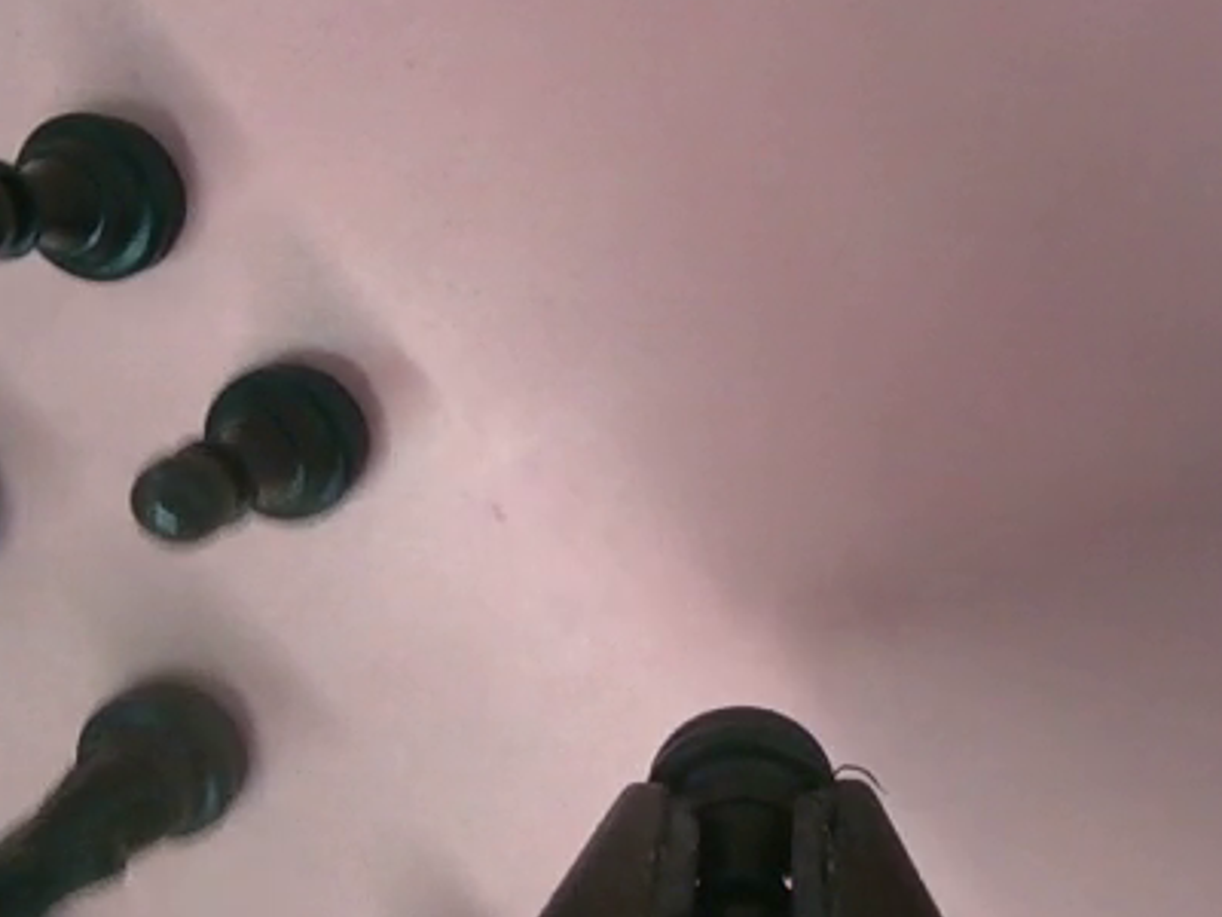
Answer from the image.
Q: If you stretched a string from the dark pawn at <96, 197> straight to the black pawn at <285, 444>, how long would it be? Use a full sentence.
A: In the real scene, the dark pawn at <96, 197> and the black pawn at <285, 444> are separated by 2.8 cm, point to point.
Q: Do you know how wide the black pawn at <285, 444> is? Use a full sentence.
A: To fit around the black pawn at <285, 444>, the fingers should spread 1.3 cm.
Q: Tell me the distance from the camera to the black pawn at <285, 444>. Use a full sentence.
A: The distance between the lens and the black pawn at <285, 444> is 11.1 cm.
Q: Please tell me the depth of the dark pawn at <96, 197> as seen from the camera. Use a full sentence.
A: From the viewpoint of this photo, the dark pawn at <96, 197> is 10.7 cm away.
